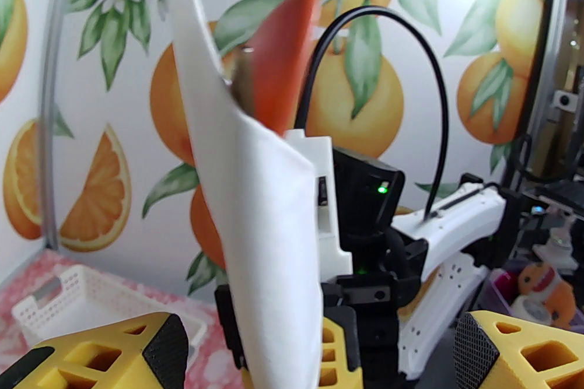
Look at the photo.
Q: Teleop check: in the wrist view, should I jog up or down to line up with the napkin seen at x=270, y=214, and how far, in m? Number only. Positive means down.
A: -0.045
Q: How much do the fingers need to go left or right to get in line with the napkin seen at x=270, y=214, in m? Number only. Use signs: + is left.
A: +0.003
